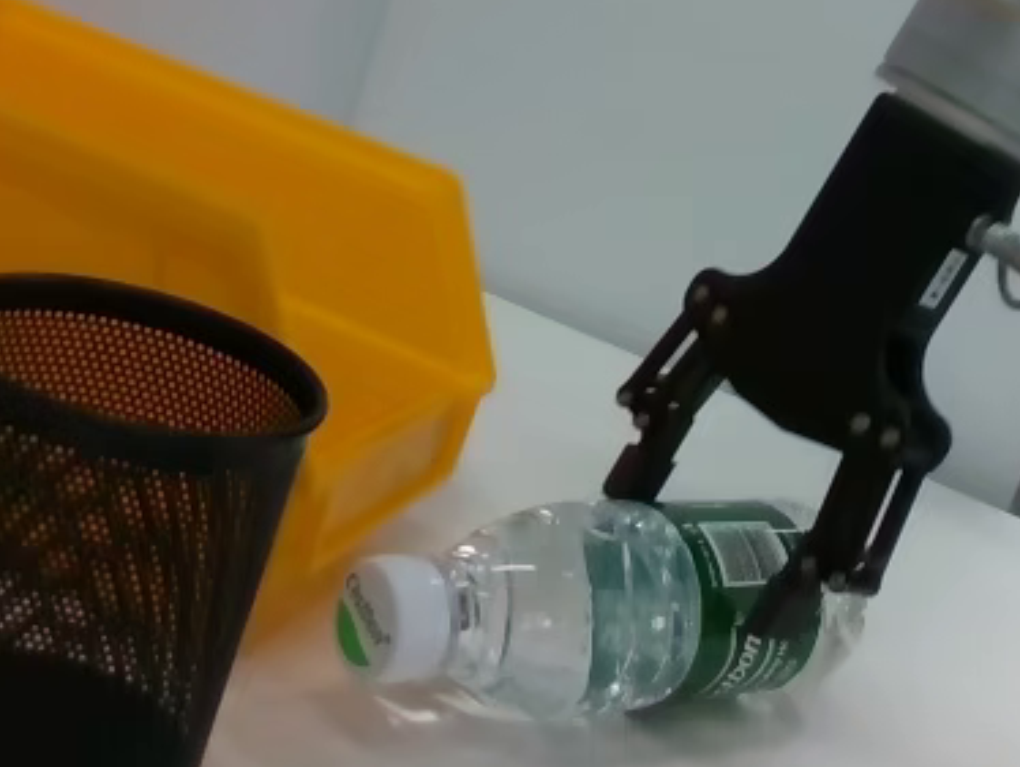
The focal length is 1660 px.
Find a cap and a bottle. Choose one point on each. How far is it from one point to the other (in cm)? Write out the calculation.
Cap: at (396, 615), depth ≈ 42.3 cm
Bottle: at (601, 607), depth ≈ 45.7 cm
Gap across the image ≈ 5.3 cm
Depth gap = 45.7 - 42.3 = 3.4 cm
Straight-line distance = sqrt(gap across the image^2 + depth gap^2) = sqrt(5.3^2 + 3.4^2) = 6.3 cm
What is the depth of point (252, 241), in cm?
41.9
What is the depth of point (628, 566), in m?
0.468
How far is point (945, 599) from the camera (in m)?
0.679
